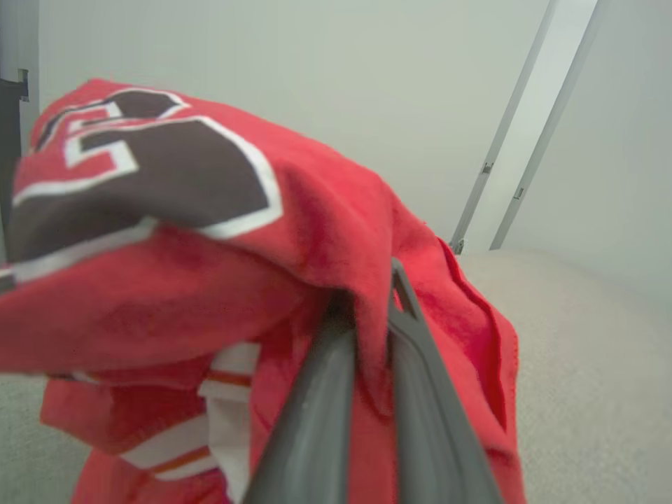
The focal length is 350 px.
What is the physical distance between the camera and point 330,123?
0.64m

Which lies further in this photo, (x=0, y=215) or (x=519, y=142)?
(x=519, y=142)

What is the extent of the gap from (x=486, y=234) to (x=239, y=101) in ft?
3.21

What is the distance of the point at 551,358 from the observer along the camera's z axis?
0.35 m

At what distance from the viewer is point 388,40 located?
24.66 inches

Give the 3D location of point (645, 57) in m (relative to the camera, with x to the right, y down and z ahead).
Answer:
(0.684, -0.435, 0.657)

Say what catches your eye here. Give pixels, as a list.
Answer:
- jersey (176, 280)

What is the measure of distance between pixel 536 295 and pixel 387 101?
0.47 meters

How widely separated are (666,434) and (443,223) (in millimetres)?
835

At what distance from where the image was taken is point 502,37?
812 mm

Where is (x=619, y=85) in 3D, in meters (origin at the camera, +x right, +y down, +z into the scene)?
(0.665, -0.395, 0.713)

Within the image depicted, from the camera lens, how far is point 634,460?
0.25 metres

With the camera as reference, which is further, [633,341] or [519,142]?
[519,142]

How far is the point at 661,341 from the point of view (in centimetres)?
45.7

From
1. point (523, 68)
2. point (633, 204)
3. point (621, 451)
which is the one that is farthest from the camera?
point (523, 68)

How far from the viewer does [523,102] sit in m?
0.97

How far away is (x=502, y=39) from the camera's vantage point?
0.82 metres

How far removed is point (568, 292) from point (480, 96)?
58.2 cm
